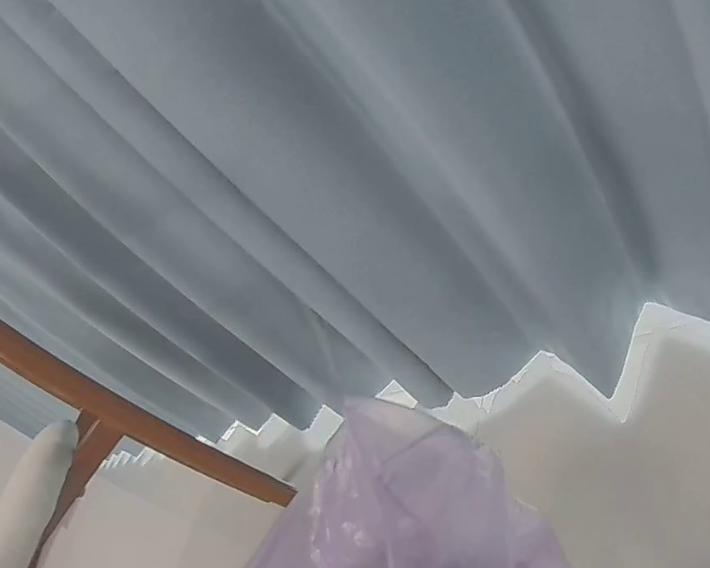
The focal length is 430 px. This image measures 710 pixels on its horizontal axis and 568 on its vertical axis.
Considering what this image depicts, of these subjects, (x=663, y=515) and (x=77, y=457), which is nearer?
(x=663, y=515)

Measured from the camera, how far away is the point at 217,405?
0.85 meters

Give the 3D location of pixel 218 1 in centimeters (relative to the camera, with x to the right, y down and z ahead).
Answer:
(-11.8, -23.0, 32.8)

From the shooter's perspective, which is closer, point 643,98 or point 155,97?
point 643,98

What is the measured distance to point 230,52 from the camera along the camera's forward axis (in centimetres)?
34.6

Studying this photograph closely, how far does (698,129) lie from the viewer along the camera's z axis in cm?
24.8

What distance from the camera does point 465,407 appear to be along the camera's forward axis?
0.59 meters

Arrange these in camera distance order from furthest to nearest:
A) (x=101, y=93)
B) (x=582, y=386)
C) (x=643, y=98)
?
(x=582, y=386)
(x=101, y=93)
(x=643, y=98)

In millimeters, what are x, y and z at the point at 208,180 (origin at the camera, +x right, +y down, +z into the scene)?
(-137, -96, 402)

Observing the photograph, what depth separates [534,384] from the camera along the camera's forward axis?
52.4cm

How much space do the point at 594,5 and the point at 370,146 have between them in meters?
0.22

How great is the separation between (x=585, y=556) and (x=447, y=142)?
15.87 inches

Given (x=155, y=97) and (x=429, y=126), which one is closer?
(x=429, y=126)

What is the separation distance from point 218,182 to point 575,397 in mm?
459

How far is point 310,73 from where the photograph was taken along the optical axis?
1.194ft

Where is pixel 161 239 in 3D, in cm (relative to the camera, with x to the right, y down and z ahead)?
(-23.8, -5.9, 52.9)

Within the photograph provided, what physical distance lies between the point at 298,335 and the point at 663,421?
1.630ft

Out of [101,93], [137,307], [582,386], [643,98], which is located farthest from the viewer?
[137,307]

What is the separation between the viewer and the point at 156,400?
94.2 centimetres

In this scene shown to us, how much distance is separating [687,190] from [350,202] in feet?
1.00

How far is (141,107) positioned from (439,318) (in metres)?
0.37

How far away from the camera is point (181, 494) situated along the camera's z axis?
1.07 meters

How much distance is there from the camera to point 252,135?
1.248 feet
